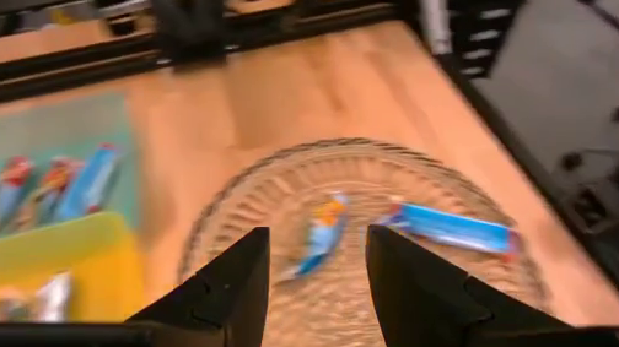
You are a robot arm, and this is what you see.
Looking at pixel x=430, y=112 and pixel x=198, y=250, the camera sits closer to pixel x=198, y=250.
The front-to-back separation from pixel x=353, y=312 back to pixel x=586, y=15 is 144.3 centimeters.
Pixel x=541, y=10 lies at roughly 186.2 centimeters from the camera.
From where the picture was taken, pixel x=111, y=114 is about 51.5 centimeters away.
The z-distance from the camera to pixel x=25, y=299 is 38.4 centimeters.
